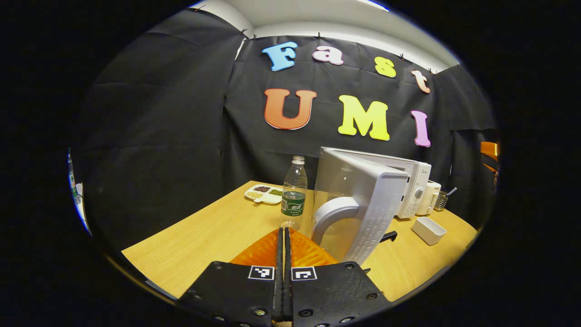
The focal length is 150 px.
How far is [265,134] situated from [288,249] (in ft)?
2.46

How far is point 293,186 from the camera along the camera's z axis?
0.33 m

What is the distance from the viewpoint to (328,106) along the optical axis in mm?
764

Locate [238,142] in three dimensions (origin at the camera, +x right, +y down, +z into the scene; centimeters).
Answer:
(-29.3, -15.2, 79.7)

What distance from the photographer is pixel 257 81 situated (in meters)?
0.76

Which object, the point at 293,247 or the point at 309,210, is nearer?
the point at 293,247

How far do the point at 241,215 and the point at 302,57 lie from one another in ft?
3.57

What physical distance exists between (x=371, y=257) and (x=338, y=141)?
0.69 m

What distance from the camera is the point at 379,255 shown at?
22.1 centimetres

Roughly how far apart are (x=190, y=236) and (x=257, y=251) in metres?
0.27

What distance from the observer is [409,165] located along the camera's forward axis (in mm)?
346

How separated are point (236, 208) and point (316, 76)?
0.92 meters

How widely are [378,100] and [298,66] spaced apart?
22.85 inches

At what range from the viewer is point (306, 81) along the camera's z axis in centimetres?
75.7

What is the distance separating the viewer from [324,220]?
13.2cm

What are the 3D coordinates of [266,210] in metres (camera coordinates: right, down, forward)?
(-0.070, 0.164, 0.442)

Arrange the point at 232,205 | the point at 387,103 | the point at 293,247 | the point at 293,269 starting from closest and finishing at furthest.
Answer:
the point at 293,269 < the point at 293,247 < the point at 232,205 < the point at 387,103

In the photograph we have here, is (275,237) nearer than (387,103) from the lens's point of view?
Yes

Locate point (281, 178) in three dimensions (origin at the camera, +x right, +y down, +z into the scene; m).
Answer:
(-0.039, 0.082, 0.810)

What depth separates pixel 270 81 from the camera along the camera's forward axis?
2.506 feet

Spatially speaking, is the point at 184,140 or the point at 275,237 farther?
the point at 184,140

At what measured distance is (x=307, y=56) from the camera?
2.392 feet

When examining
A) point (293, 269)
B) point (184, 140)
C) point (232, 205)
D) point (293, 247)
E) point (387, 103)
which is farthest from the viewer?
point (387, 103)
